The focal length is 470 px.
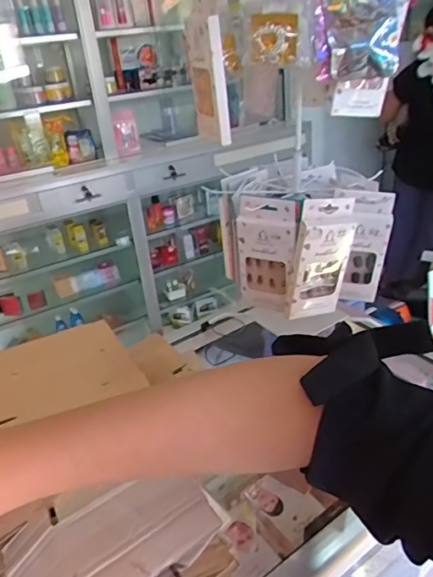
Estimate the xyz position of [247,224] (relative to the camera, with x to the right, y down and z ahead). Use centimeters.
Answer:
(3.5, -7.4, 54.8)

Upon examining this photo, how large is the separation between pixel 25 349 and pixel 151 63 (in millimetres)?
1869

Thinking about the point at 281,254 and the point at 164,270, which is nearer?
the point at 281,254

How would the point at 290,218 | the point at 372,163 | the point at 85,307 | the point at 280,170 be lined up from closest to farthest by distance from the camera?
the point at 290,218 → the point at 280,170 → the point at 85,307 → the point at 372,163

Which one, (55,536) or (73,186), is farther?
(73,186)

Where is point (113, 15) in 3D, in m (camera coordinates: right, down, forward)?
(-0.418, -1.114, 1.935)

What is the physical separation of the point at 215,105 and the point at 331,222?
0.17 m

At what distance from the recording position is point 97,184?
5.960 feet

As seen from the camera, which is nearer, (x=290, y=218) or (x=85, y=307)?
(x=290, y=218)

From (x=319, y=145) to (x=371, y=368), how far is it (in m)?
2.49

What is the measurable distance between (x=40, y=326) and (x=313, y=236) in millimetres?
1699

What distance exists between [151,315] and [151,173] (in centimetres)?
65.1

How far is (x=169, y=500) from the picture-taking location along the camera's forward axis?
1.155 ft

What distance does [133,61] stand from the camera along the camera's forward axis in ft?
6.81

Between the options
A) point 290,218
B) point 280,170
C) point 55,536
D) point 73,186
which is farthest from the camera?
point 73,186

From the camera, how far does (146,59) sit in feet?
6.80

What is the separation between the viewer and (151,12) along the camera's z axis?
193.6cm

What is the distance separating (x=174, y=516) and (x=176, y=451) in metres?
0.08

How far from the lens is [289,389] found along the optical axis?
1.018ft

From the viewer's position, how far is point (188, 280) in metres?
2.19

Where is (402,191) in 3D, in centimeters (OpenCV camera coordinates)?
(94.4, -49.1, 239.7)

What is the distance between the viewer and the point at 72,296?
2.01 m

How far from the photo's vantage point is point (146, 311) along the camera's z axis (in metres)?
2.19
